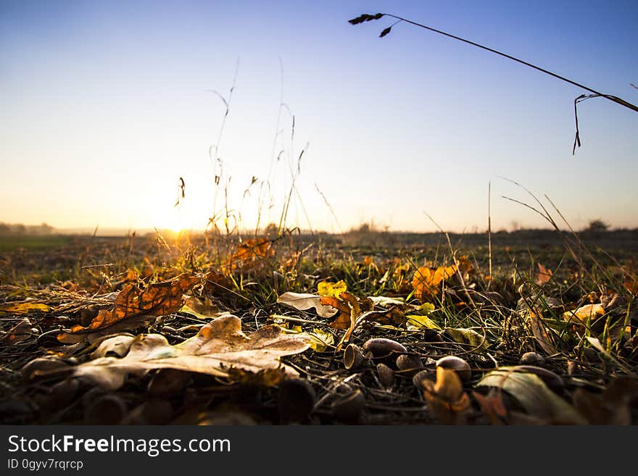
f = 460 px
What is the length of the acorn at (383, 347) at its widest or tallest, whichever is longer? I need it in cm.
about 2 centimetres
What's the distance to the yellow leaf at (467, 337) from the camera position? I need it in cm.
about 27 centimetres
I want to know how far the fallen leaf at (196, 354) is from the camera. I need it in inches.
about 8 inches
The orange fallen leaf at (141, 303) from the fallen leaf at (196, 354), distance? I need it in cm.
about 8 centimetres
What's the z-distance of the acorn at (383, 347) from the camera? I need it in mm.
about 241 millimetres
